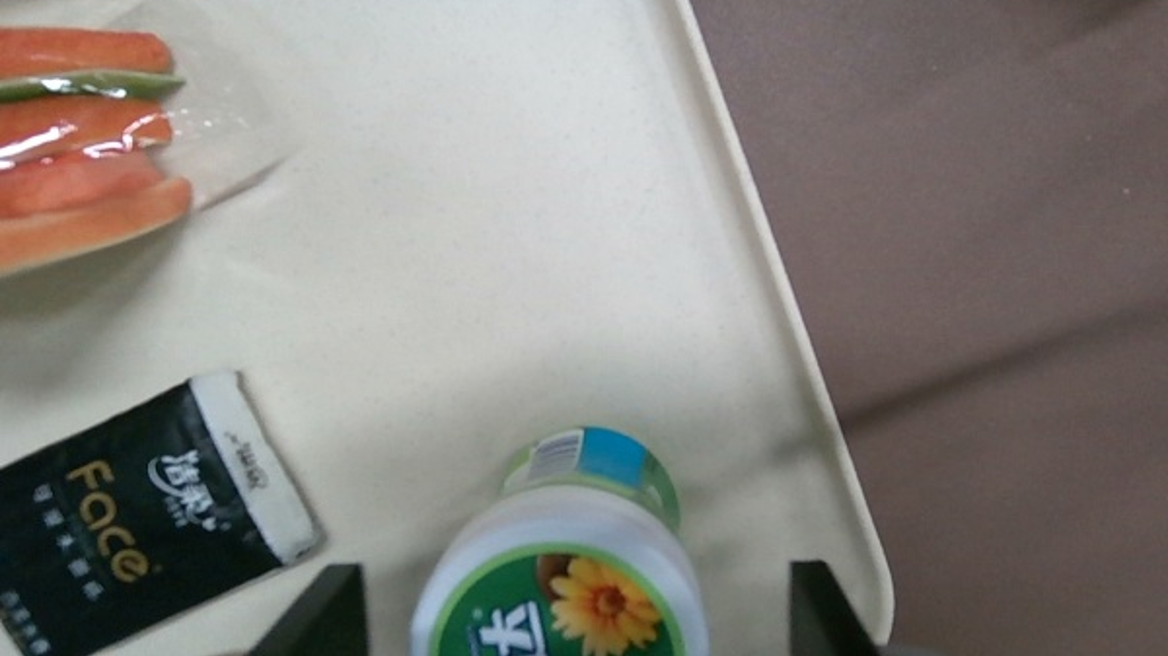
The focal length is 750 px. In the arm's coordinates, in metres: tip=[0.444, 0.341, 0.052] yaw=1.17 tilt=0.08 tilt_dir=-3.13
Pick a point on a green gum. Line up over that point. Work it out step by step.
Green gum: pixel (559, 637)
Going straight down, the gripper lands at: (584, 572)
Gap right in the picture ≈ -0.003 m
Gap up in the picture ≈ -0.005 m
Picture right, in the arm's axes = (cos(yaw), sin(yaw)) = (cos(1.17), sin(1.17)) = (0.390, 0.921)
Picture up, in the arm's axes = (-sin(yaw), cos(yaw)) = (-0.921, 0.390)
Move = gap right · picture right + gap up · picture up = -0.003 · (0.390, 0.921) + (-0.005) · (-0.921, 0.390) = (0.003, -0.005) m
New position = tip + move = (0.444, 0.341) + (0.003, -0.005) = (0.447, 0.336) m
Length of the move = √(0.003² + (-0.005)²) = 0.006 m
Lined up to begin with (within 0.02 m)? 0.006 < 0.02, so yes
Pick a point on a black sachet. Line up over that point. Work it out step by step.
Black sachet: pixel (135, 520)
Going straight down, the gripper lands at: (584, 572)
Gap right in the picture ≈ -0.115 m
Gap up in the picture ≈ 0.002 m
Picture right, in the arm's axes = (cos(yaw), sin(yaw)) = (cos(1.17), sin(1.17)) = (0.390, 0.921)
Picture up, in the arm's axes = (-sin(yaw), cos(yaw)) = (-0.921, 0.390)
Move = gap right · picture right + gap up · picture up = -0.115 · (0.390, 0.921) + 0.002 · (-0.921, 0.390) = (-0.047, -0.105) m
New position = tip + move = (0.444, 0.341) + (-0.047, -0.105) = (0.397, 0.236) m
Length of the move = √((-0.047)² + (-0.105)²) = 0.115 m
Lined up to begin with (within 0.02 m)? 0.115 ≥ 0.02, so no
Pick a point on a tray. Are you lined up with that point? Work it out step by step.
Tray: pixel (489, 199)
Going straight down, the gripper lands at: (584, 572)
Gap right in the picture ≈ -0.030 m
Gap up in the picture ≈ 0.083 m
Picture right, in the arm's axes = (cos(yaw), sin(yaw)) = (cos(1.17), sin(1.17)) = (0.390, 0.921)
Picture up, in the arm's axes = (-sin(yaw), cos(yaw)) = (-0.921, 0.390)
Move = gap right · picture right + gap up · picture up = -0.030 · (0.390, 0.921) + 0.083 · (-0.921, 0.390) = (-0.088, 0.005) m
New position = tip + move = (0.444, 0.341) + (-0.088, 0.005) = (0.356, 0.346) m
Length of the move = √((-0.088)² + 0.005²) = 0.088 m
Lined up (within 0.02 m)? 0.088 ≥ 0.02, so no
